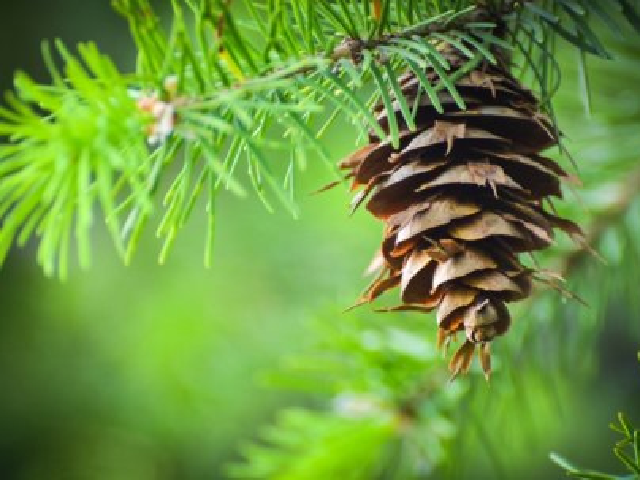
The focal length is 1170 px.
Give the depth of the pine cone relative to the camera.
Options: 45.2 cm | 24.2 cm | 13.0 cm
Answer: 24.2 cm
How far does the spot at pixel column 200, row 102 lie from the point of view of this shot?
Options: 46.9 cm | 23.3 cm
Answer: 23.3 cm
please estimate depth for the spot at pixel column 485, row 5
Options: 13.5 cm | 25.9 cm | 95.3 cm | 49.7 cm
Answer: 25.9 cm
How far away from the viewer does the spot at pixel column 411, row 190 sit?
Options: 24.8 cm | 51.8 cm
Answer: 24.8 cm
Report the depth value at the spot at pixel column 422, row 203.
Options: 24.4 cm | 36.7 cm
Answer: 24.4 cm
How far off is the spot at pixel column 485, row 5 from the pine cone located at column 461, row 205?
Options: 3.1 cm | 1.9 cm | 4.8 cm
Answer: 4.8 cm
